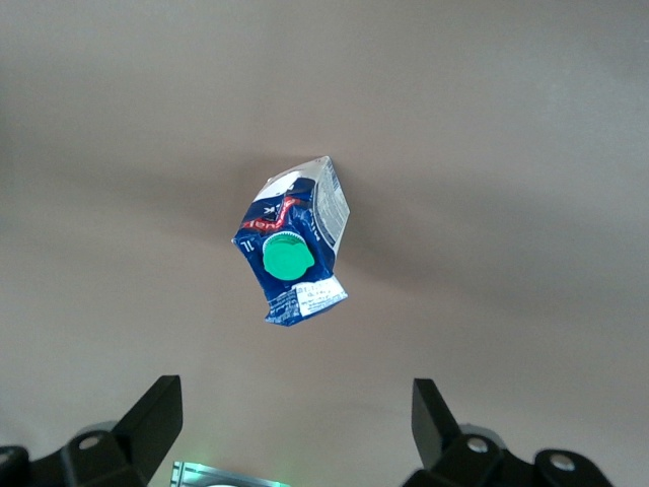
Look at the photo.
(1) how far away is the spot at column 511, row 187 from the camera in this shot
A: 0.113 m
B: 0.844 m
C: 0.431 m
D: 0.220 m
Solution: C
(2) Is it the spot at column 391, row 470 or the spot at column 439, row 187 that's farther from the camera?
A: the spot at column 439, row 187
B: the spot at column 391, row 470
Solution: B
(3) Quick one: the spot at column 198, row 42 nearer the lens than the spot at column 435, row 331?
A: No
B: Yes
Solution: B
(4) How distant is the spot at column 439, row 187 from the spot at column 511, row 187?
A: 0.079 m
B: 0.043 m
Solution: A
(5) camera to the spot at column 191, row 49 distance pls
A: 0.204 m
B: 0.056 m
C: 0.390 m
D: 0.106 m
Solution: C
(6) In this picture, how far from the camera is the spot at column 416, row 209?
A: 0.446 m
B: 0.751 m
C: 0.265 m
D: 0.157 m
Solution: A
